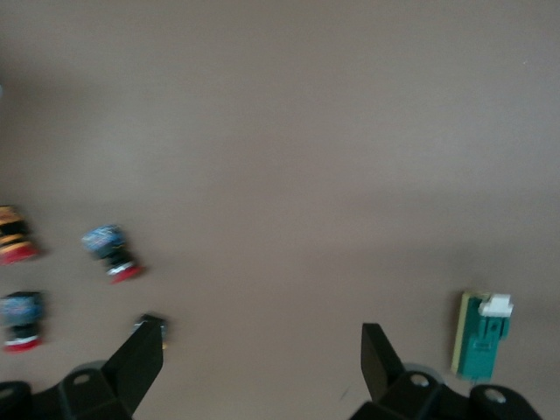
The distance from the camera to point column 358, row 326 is 0.501 meters.
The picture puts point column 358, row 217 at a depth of 0.482 meters.
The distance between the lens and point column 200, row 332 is 0.496 meters.
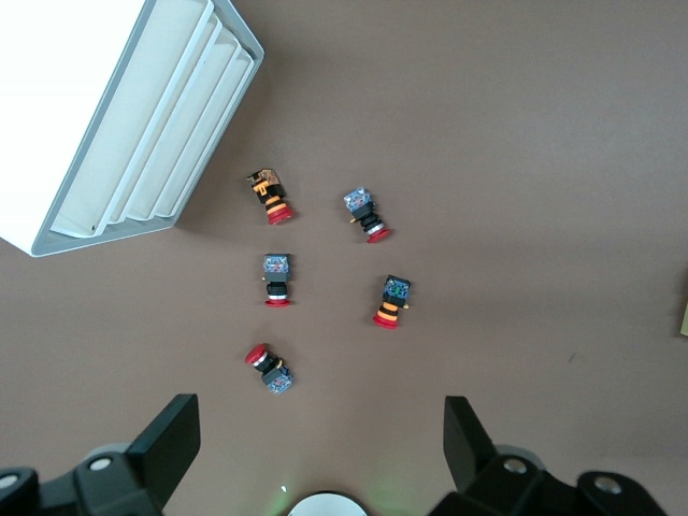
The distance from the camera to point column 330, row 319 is 0.650 meters.
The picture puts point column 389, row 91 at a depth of 0.590 meters.
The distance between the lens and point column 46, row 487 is 0.105 meters.
